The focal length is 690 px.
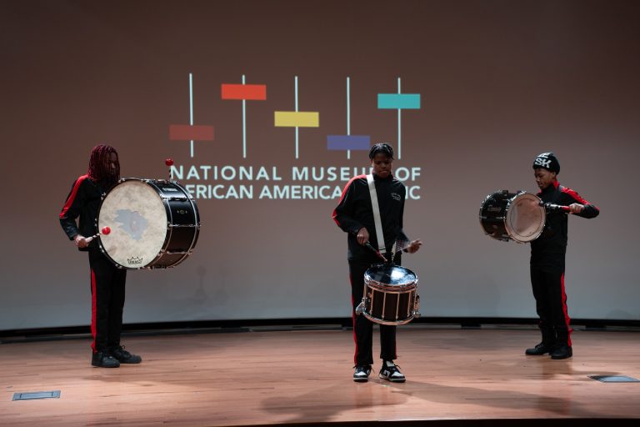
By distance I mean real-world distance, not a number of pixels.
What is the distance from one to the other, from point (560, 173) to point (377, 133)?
6.19ft

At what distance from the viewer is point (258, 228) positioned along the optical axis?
22.3 feet

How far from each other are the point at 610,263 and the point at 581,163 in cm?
105

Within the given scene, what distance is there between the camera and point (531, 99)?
6984 mm

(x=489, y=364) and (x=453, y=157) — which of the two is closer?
(x=489, y=364)

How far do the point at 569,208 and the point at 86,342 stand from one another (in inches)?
166

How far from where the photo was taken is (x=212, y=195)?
6.66 meters

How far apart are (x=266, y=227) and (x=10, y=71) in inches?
107

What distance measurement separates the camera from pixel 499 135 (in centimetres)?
697

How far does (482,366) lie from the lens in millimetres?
4969

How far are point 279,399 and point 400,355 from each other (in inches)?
64.2

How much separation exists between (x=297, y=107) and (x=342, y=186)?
89cm

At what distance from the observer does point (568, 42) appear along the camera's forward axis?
6.98m

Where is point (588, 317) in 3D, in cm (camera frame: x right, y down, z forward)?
(273, 105, 700)

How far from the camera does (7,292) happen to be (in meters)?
6.30

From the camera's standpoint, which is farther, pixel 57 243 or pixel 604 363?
pixel 57 243

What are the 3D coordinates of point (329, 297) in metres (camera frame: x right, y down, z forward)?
(0.10, 0.84, 6.89)

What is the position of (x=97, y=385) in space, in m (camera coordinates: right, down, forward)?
(-1.41, 1.09, 4.36)

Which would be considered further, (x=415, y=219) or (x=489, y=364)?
(x=415, y=219)

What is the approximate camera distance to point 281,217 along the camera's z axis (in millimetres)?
6812

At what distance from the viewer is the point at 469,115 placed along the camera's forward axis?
6953 mm
